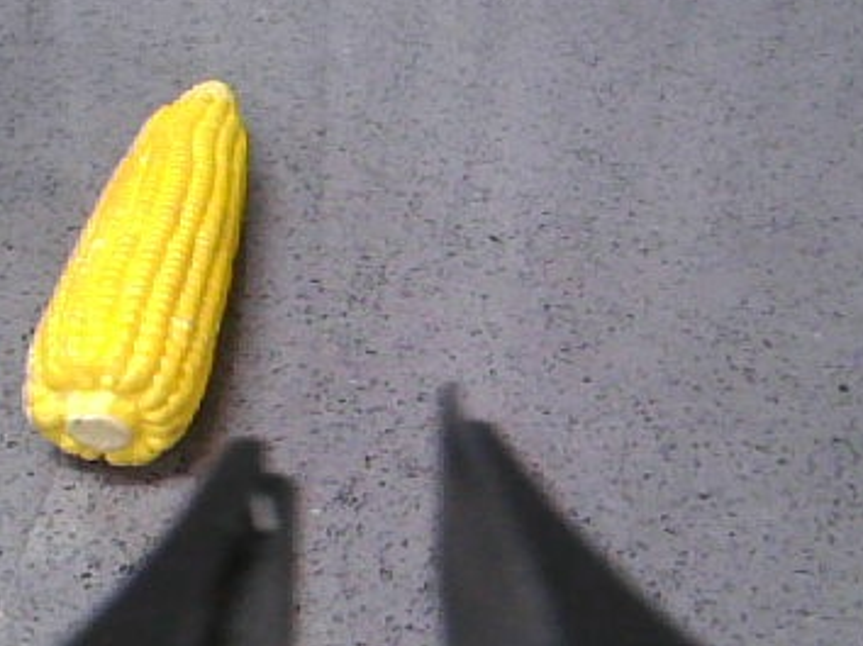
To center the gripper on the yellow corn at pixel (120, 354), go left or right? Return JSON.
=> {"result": "left"}
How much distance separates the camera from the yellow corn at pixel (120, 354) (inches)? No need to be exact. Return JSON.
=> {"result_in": 13}
